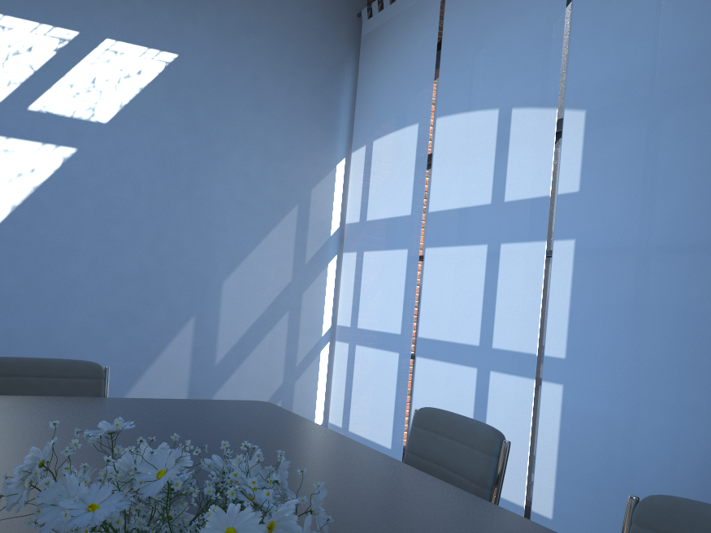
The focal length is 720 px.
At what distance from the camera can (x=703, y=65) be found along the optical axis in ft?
10.6

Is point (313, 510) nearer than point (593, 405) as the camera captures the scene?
Yes

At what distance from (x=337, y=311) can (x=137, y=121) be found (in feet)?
7.41

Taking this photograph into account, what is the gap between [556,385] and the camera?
149 inches

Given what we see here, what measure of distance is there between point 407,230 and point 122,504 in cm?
473

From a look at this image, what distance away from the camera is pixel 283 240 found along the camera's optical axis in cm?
603

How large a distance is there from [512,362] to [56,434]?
2.72 m

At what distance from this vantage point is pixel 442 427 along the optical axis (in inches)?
93.2

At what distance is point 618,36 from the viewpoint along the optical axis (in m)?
3.67

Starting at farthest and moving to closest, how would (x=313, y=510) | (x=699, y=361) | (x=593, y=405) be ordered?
(x=593, y=405) > (x=699, y=361) > (x=313, y=510)

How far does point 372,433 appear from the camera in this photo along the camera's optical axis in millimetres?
5415

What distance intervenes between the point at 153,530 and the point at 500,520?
39.7 inches

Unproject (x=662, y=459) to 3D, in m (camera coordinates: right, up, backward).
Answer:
(1.34, -0.85, -3.17)

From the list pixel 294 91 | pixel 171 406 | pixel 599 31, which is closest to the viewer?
pixel 171 406

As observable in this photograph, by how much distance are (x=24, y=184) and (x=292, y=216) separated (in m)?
2.08

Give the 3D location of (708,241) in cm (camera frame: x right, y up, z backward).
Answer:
(149, 10, -310)

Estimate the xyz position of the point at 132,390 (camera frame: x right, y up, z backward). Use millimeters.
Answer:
(-1711, -952, -5448)

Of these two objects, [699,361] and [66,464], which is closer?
[66,464]

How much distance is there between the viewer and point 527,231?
162 inches

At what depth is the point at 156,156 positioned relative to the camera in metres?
5.55

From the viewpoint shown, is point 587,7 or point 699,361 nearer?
point 699,361

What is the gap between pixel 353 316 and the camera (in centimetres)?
589

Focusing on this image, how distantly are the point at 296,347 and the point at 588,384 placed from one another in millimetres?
2995
